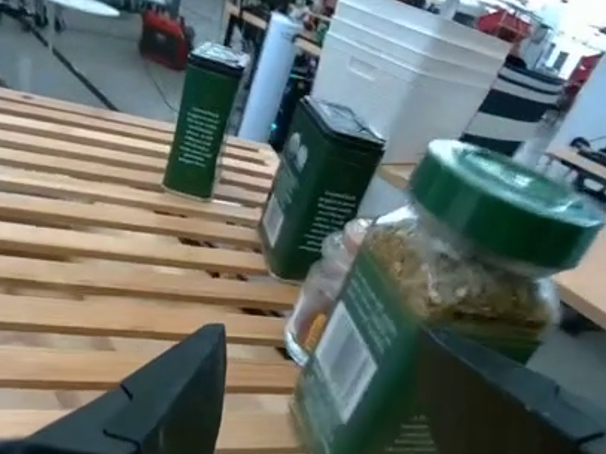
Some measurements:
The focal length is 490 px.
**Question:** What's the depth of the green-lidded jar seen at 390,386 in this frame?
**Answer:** 5.1 in.

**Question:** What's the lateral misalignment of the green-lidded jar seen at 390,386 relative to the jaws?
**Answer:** Right 0.8 in.

